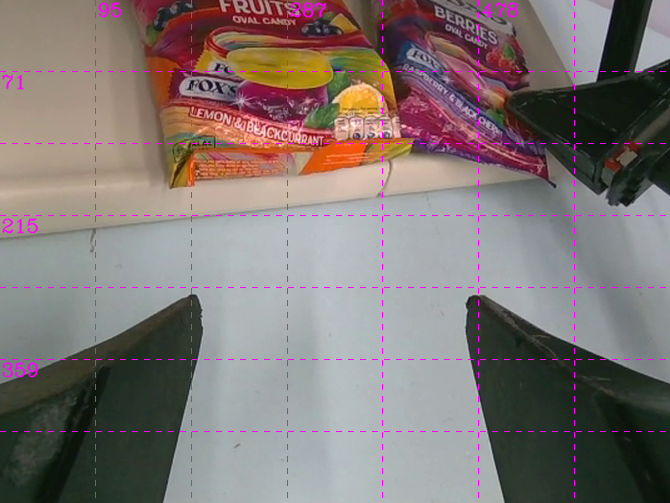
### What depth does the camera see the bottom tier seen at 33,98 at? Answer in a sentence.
In this image, the depth of the bottom tier seen at 33,98 is roughly 22.6 cm.

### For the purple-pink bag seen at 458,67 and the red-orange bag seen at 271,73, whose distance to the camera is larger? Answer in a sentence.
In terms of distance to the camera, between the purple-pink bag seen at 458,67 and the red-orange bag seen at 271,73 the larger belongs to the purple-pink bag.

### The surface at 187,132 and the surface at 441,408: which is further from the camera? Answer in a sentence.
Of the surface at 187,132 and the surface at 441,408, the one farther from the camera is the surface at 441,408.

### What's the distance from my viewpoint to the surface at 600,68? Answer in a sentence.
The camera is separated from the surface at 600,68 by 40.0 cm.

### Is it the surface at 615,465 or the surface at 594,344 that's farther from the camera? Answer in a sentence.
Of the surface at 615,465 and the surface at 594,344, the one farther from the camera is the surface at 594,344.

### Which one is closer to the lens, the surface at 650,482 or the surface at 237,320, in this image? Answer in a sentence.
Of the surface at 650,482 and the surface at 237,320, the lower depth value goes to the surface at 650,482.

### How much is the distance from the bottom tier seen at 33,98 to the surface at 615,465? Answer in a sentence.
The distance from the bottom tier seen at 33,98 to the surface at 615,465 is 26.0 cm.

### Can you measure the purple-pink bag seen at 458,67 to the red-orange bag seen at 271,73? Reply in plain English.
Straight-line distance, the purple-pink bag seen at 458,67 to the red-orange bag seen at 271,73: 14.1 cm.

